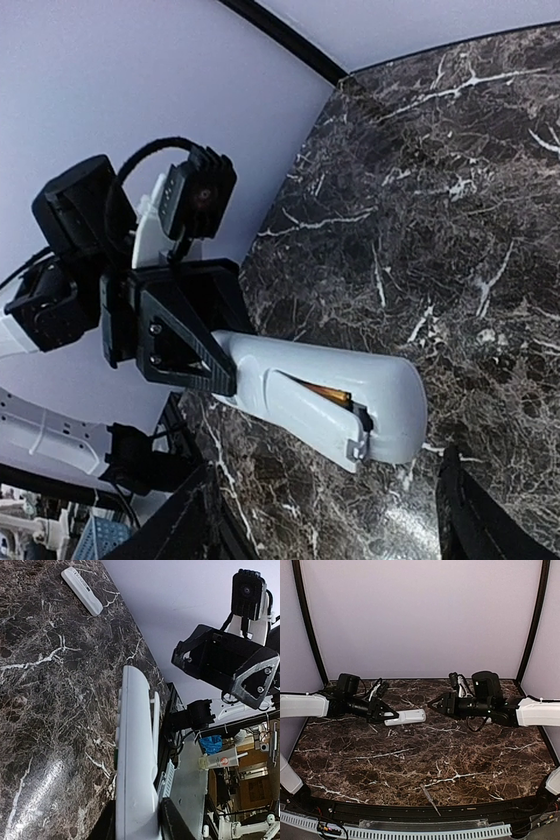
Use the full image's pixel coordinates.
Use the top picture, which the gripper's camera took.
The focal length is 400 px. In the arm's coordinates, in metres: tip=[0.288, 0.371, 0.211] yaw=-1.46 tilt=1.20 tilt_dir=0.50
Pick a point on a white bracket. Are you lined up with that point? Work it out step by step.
White bracket: at (150, 233)
Where the gripper would land if it went straight down: (548, 481)
Offset right in the image ≈ -0.128 m
Offset up in the image ≈ 0.147 m
Image right, in the arm's axes = (cos(yaw), sin(yaw)) = (cos(-1.46), sin(-1.46)) = (0.111, -0.994)
Image up, in the arm's axes = (-sin(yaw), cos(yaw)) = (0.994, 0.111)
Move = offset right * image right + offset up * image up = -0.128 * (0.111, -0.994) + 0.147 * (0.994, 0.111) = (0.132, 0.144) m
Target = tip + move = (0.288, 0.371) + (0.132, 0.144) = (0.420, 0.515) m
Distance to move = sqrt(0.132^2 + 0.144^2) = 0.195 m
Lined up (within 0.02 m)? 0.195 >= 0.02, so no
